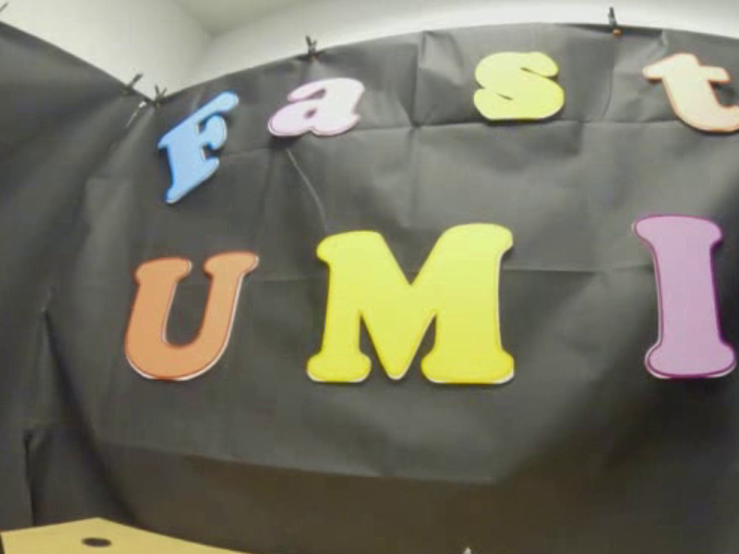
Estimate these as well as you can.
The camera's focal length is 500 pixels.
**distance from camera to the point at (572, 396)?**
65.6 cm from the camera.

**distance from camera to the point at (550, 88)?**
97.8 cm from the camera.

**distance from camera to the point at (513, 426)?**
67.8 cm from the camera.

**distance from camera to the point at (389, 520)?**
68.2 cm from the camera.

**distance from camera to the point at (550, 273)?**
76.7 cm from the camera.

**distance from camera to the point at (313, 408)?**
80.0 cm from the camera.

